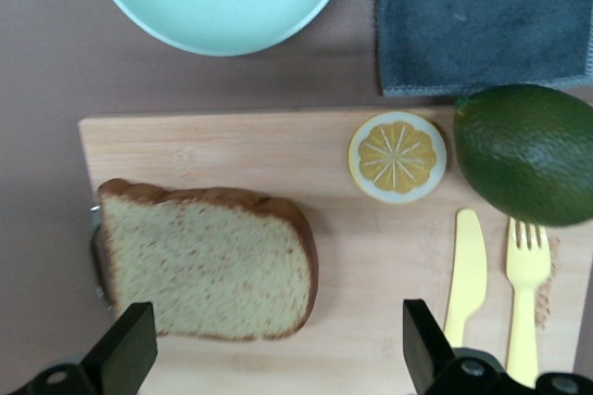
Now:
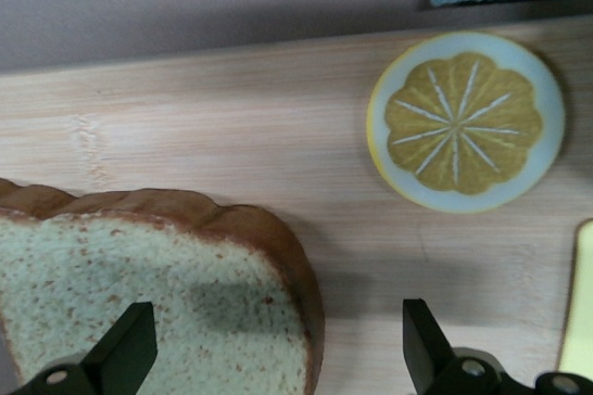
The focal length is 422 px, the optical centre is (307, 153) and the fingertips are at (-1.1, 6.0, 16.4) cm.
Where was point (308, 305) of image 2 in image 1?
[313, 254]
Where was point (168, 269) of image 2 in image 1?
[232, 233]
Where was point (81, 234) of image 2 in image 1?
[181, 212]
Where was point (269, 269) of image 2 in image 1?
[293, 233]
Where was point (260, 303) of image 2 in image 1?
[285, 253]
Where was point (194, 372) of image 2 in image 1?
[239, 300]
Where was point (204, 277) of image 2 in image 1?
[254, 237]
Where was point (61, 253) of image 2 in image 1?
[165, 224]
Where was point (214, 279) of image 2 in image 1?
[259, 239]
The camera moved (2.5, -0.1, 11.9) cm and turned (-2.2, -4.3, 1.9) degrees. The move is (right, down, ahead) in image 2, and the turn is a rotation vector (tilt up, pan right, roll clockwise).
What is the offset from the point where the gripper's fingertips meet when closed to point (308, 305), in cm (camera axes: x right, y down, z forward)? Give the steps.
Match in image 1: (313, 254)
Lens distortion: small
Corrected for the turn = (313, 254) rotated by (2.2, 4.3, -1.9) degrees = (348, 237)
Parallax in y = 237 − 305 = -68 px
Pixels from centre = 237 − 153 = 84 px
Depth = (focal length × move down − pixels from centre × move ahead) / parallax = (422 × (-0.1) − 84 × 11.9) / (-68) = (-42.2 − 999.6) / (-68) = -1041.8 / (-68) = 15.3 cm
Right of the camera = (x − centre x) × depth / focal length = (308 − 307) × 15.3 / 422 = 0.0 cm
Down from the camera = (y − centre y) × depth / focal length = (305 − 153) × 15.3 / 422 = 5.5 cm
Offset = (right, down, depth) − fingertips = (0.0, 5.5, 15.3) − (-1.1, 6.0, 16.4) = (1.1, -0.5, -1.1) cm
Between the fingers? yes
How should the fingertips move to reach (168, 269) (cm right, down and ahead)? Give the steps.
Match in image 1: (232, 233)
Lens distortion: small
Corrected for the turn = (232, 233) rotated by (2.2, 4.3, -1.9) degrees = (267, 217)
Parallax in x = 267 − 168 = 99 px
Pixels from centre = 267 − 307 = -40 px
Depth = (focal length × move right − pixels from centre × move ahead) / parallax = (422 × 2.5 − (-40) × 11.9) / 99 = (1055 − (-476)) / 99 = 1531 / 99 = 15.5 cm
Right of the camera = (x − centre x) × depth / focal length = (168 − 307) × 15.5 / 422 = -5.1 cm
Down from the camera = (y − centre y) × depth / focal length = (269 − 153) × 15.5 / 422 = 4.3 cm
Offset = (right, down, depth) − fingertips = (-5.1, 4.3, 15.5) − (-1.1, 6.0, 16.4) = (-4.0, -1.7, -0.9) cm
Between the fingers? maybe
